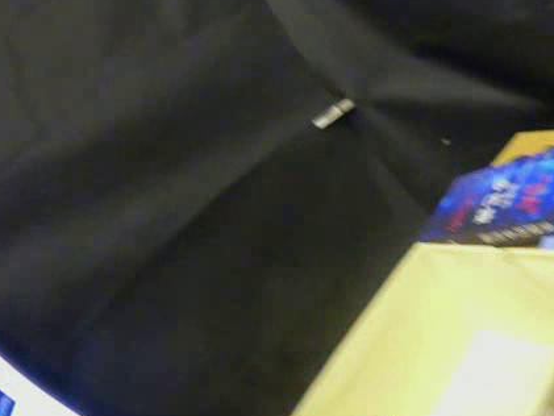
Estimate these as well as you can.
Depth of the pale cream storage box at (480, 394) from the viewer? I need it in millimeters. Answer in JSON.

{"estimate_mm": 376}

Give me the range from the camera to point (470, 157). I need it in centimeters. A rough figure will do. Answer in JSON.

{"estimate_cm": 104}

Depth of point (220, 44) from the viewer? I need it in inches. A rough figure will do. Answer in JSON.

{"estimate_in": 43}

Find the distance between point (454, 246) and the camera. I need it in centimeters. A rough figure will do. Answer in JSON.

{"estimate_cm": 35}

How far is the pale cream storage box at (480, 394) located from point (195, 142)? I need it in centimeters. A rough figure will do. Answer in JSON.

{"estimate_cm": 89}

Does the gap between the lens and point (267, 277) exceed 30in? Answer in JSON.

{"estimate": true}

